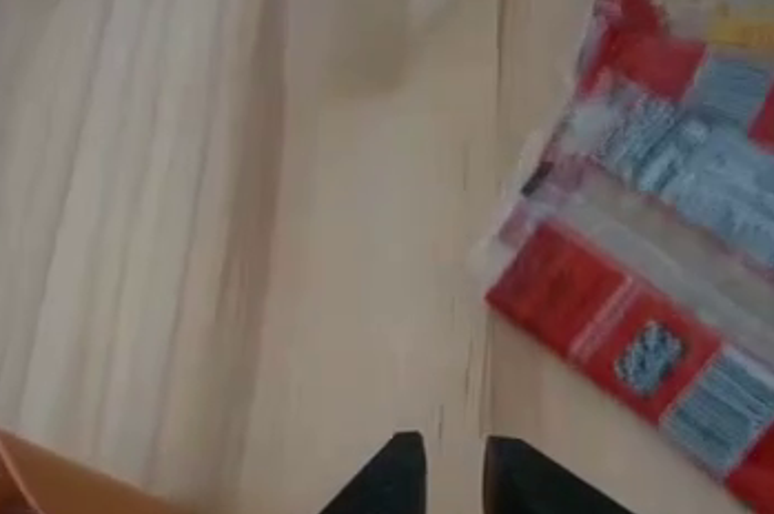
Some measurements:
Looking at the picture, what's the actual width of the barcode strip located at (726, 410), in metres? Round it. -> ~0.03 m
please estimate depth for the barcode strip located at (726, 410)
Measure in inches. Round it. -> ~10 in
